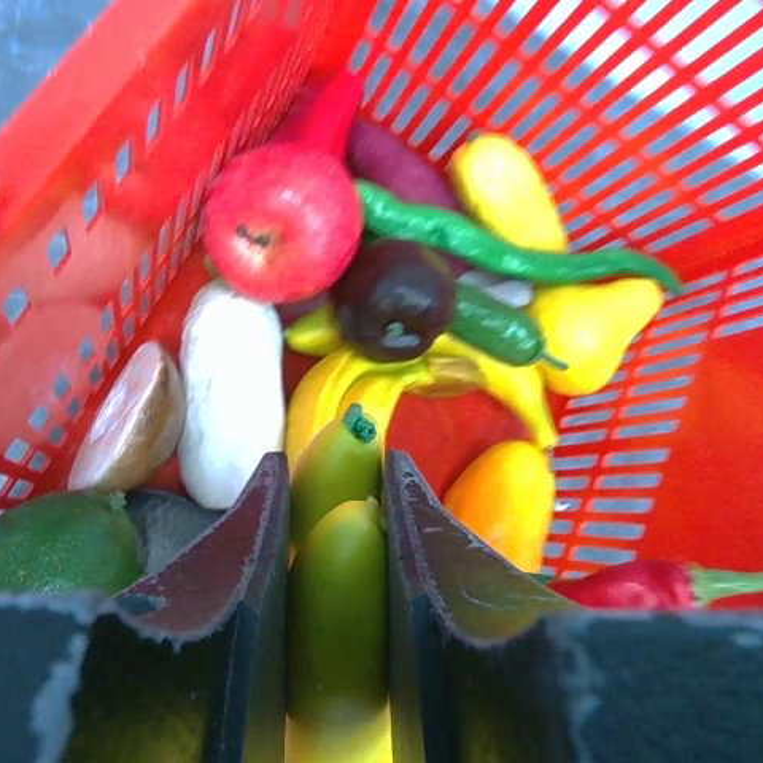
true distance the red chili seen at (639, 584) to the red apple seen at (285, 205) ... 22.1 centimetres.
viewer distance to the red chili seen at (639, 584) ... 27.7 centimetres.
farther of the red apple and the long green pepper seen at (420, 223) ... The long green pepper.
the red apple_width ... 7.3 centimetres.
